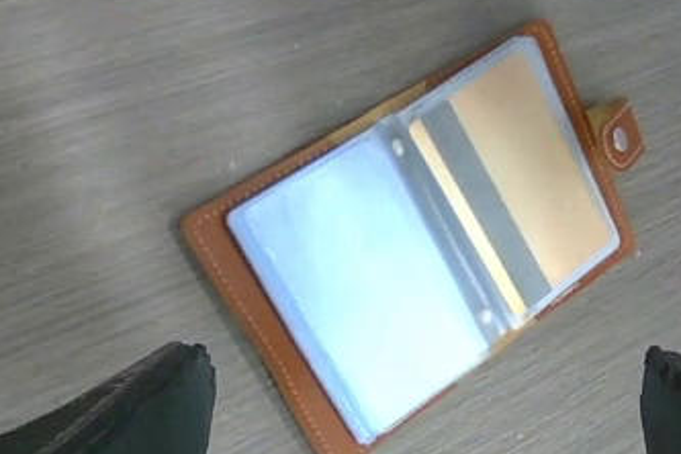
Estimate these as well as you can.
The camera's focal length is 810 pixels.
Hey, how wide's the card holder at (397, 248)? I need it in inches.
3.9 in
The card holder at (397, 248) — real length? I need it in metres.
0.165 m
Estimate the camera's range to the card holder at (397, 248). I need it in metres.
0.282 m
